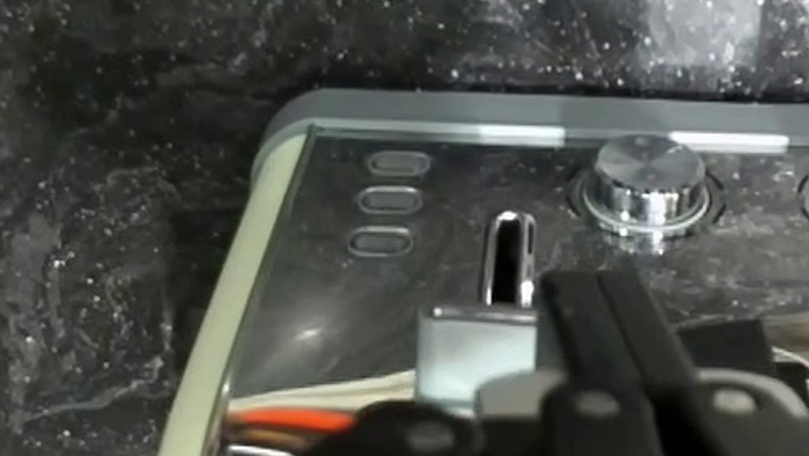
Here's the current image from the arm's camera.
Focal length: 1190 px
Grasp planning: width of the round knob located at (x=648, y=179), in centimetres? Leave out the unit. 3.1
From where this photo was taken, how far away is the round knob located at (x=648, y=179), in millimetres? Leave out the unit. 294
